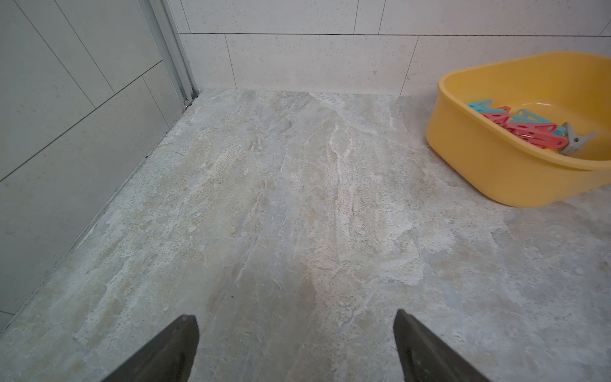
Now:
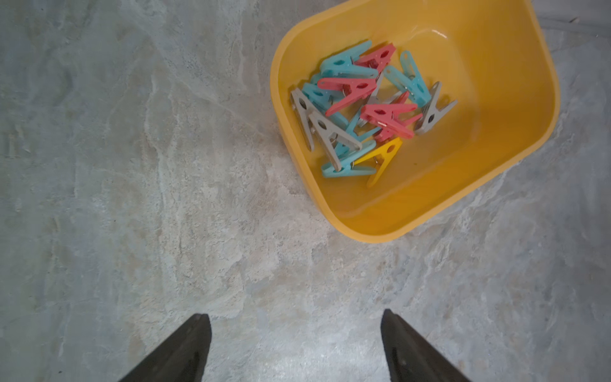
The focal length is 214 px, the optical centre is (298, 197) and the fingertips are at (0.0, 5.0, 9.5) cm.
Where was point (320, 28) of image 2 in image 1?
[459, 78]
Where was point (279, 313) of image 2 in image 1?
[472, 294]
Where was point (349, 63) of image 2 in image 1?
[484, 106]
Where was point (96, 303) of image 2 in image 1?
[278, 240]
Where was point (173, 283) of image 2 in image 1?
[346, 237]
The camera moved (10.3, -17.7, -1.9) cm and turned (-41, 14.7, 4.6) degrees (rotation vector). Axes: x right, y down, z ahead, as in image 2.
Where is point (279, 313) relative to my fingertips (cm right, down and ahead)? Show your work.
Match in image 1: (472, 294)
Lens distortion: small
With the camera's turn undone = (472, 294) rotated by (41, -14.7, -4.6) degrees = (391, 120)
Shift in y = 120 - 313 = -193 px
Pixels from centre = 120 - 197 = -77 px
Depth = (focal length · move down - pixels from centre · move ahead) / shift = (214 · (-17.7) - (-77) · (-1.9)) / (-193) = (-3787.8 - 146.3) / (-193) = -3934.1 / (-193) = 20.4 cm
Right of the camera ≈ -1.8 cm
Down from the camera ≈ 10.4 cm
From the fingertips = (right, down, depth) - fingertips = (-1.8, 10.4, 20.4) - (0.0, 5.0, 9.5) = (-1.8, 5.4, 10.9) cm
If I closed now, would that point be between the fingertips? no
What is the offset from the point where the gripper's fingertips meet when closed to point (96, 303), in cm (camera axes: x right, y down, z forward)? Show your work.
Match in image 1: (278, 240)
Lens distortion: small
With the camera's turn undone = (278, 240) rotated by (41, -14.7, -4.6) degrees = (208, 76)
Shift in y = 76 - 303 = -227 px
Pixels from centre = 76 - 197 = -121 px
Depth = (focal length · move down - pixels from centre · move ahead) / shift = (214 · (-17.7) - (-121) · (-1.9)) / (-227) = (-3787.8 - 229.9) / (-227) = -4017.7 / (-227) = 17.7 cm
Right of the camera ≈ -16.8 cm
Down from the camera ≈ 8.2 cm
From the fingertips = (right, down, depth) - fingertips = (-16.8, 8.2, 17.7) - (0.0, 5.0, 9.5) = (-16.8, 3.2, 8.2) cm
If I closed now, would that point be between the fingertips? no
